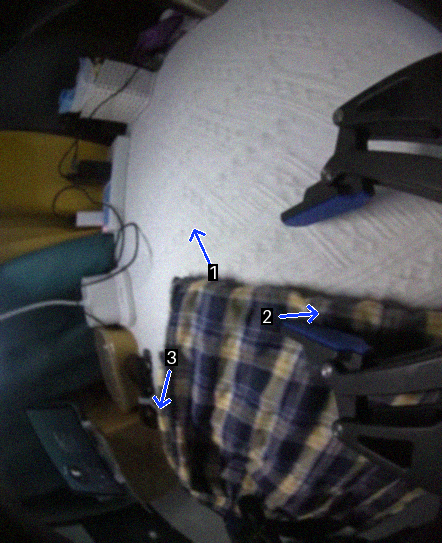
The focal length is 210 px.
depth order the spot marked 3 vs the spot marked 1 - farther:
spot marked 1
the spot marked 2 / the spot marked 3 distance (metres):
0.158
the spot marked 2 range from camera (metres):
0.111
